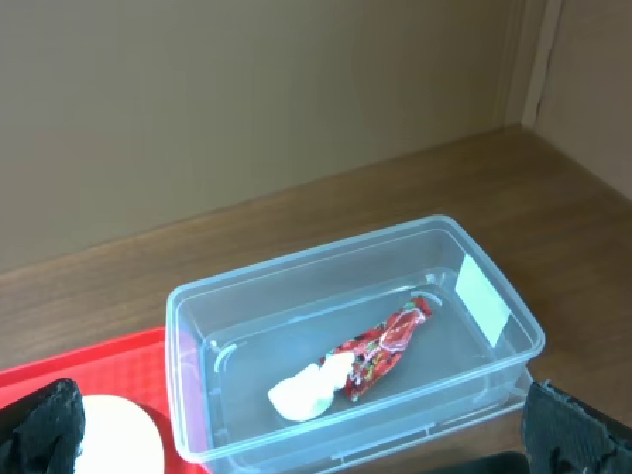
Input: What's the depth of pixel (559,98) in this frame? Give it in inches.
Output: 28.2 in
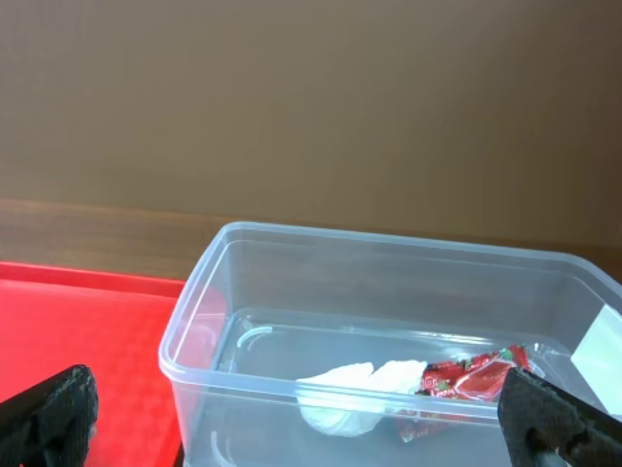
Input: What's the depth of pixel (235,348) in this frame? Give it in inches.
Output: 14.3 in
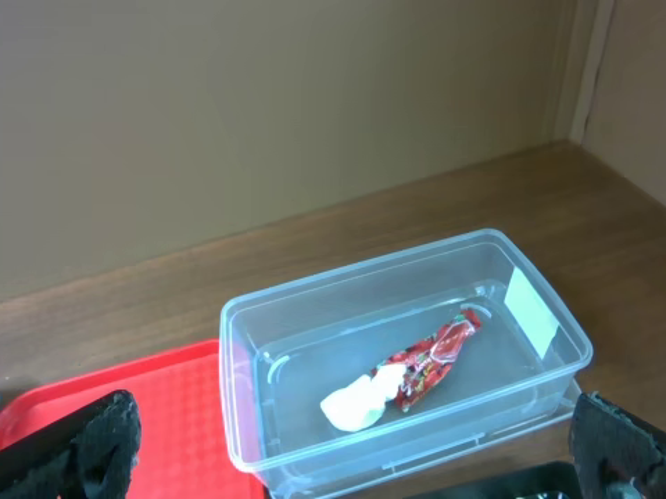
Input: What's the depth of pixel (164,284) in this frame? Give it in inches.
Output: 26.1 in
